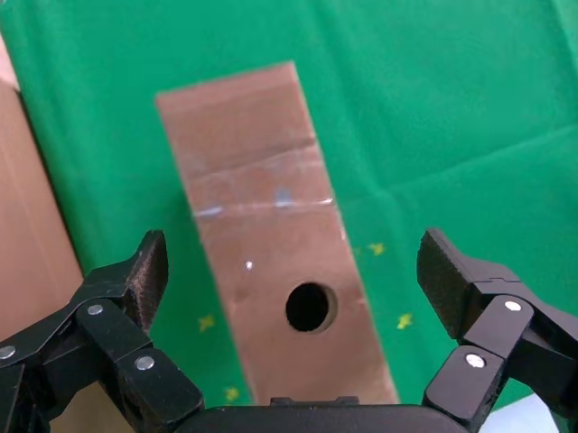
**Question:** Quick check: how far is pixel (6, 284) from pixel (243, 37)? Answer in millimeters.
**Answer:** 282

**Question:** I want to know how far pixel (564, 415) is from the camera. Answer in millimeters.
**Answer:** 101

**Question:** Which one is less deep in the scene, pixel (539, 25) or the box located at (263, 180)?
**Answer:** box located at (263, 180)

